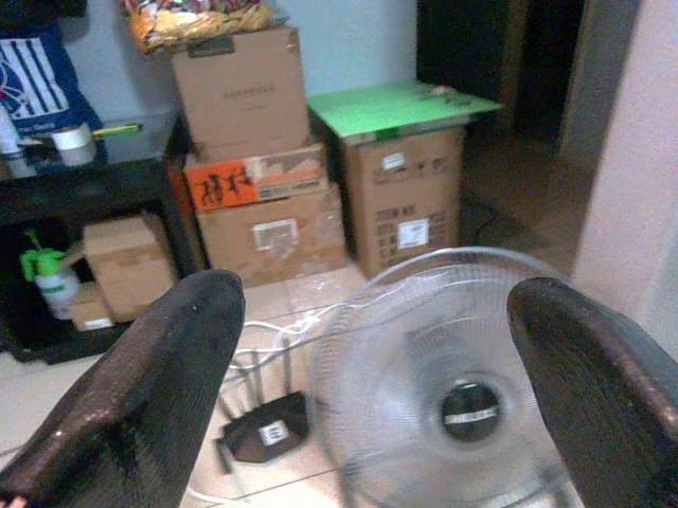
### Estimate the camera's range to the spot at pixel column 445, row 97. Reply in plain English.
Somewhere near 121.4 cm.

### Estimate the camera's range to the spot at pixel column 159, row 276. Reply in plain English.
Somewhere near 112.0 cm.

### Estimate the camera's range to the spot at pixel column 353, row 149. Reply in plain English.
Somewhere near 116.0 cm.

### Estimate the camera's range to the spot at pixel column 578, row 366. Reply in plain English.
Somewhere near 7.4 cm.

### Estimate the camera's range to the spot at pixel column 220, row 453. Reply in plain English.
Somewhere near 89.8 cm.

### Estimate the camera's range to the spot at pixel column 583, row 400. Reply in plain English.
Somewhere near 7.4 cm.

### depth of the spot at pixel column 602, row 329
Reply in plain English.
About 7.2 cm from the camera.

